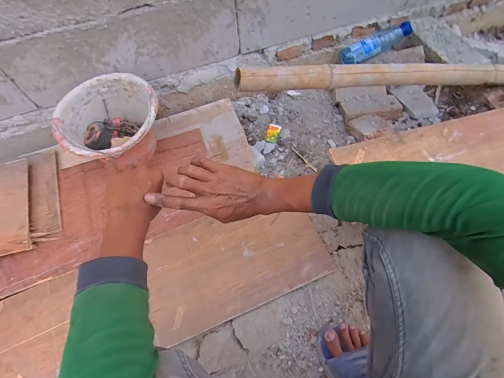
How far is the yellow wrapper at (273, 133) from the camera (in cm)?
96.4
